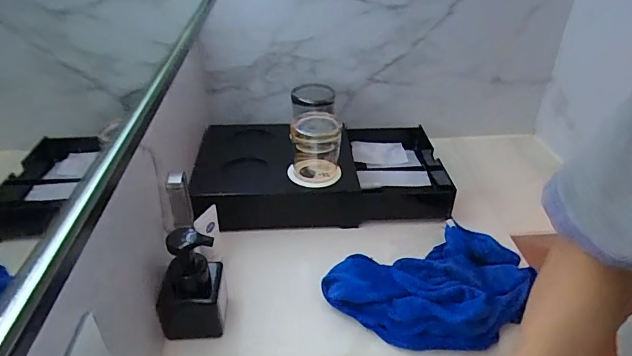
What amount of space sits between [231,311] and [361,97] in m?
0.49

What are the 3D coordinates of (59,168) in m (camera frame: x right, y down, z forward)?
(-0.478, -0.017, 0.801)

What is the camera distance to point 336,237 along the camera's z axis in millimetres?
683

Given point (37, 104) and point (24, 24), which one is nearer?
point (24, 24)

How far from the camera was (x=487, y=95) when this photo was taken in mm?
889

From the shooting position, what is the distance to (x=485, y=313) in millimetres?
514

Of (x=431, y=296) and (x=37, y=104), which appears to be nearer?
(x=431, y=296)

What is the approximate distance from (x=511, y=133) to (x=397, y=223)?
1.350ft

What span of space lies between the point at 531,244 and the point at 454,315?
0.26m

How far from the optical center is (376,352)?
1.664 feet

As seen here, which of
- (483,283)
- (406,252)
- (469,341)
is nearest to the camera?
(469,341)

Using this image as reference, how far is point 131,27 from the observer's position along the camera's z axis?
783mm

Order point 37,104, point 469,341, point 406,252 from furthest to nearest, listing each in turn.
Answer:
point 37,104 → point 406,252 → point 469,341

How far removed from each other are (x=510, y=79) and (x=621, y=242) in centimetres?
63.6

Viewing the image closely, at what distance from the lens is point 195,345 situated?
1.666 feet

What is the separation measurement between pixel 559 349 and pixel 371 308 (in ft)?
0.74

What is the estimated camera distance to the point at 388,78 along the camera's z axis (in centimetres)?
84.8

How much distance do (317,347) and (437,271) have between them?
18.2cm

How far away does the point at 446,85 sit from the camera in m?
0.87

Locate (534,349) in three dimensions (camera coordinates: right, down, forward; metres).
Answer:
(0.171, 0.134, 0.336)

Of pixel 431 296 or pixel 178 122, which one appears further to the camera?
pixel 178 122

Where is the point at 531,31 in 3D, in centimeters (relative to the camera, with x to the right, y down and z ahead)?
(41.1, -28.0, 81.9)

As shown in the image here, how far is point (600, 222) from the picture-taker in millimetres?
322
